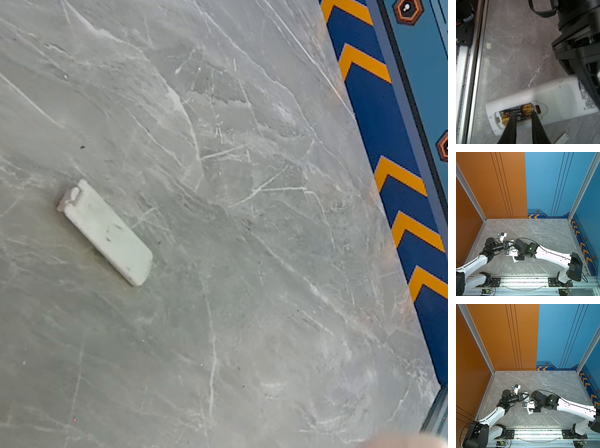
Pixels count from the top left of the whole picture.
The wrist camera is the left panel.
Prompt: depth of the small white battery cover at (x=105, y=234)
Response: 0.327 m

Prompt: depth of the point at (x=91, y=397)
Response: 0.300 m

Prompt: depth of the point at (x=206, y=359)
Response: 0.369 m

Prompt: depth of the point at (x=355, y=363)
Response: 0.528 m

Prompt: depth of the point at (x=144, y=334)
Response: 0.337 m

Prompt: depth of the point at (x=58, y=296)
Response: 0.305 m

